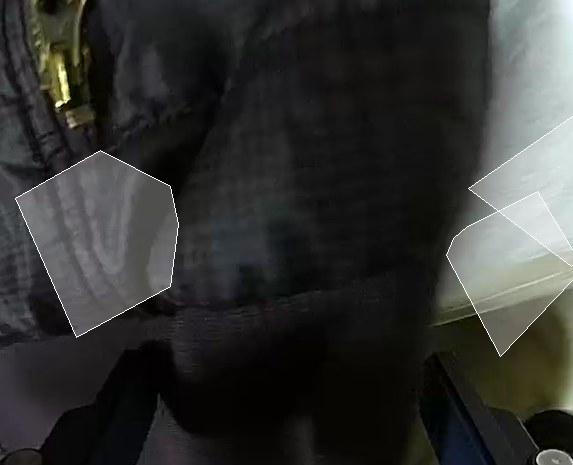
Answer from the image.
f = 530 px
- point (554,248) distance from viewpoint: 10.6 cm.
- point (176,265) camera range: 9.5 cm.
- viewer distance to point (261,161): 8.7 cm.
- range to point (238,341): 10.1 cm.
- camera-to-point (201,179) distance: 9.3 cm.
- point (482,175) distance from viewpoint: 9.9 cm.
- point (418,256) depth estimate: 9.0 cm.
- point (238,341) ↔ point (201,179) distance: 3.2 cm.
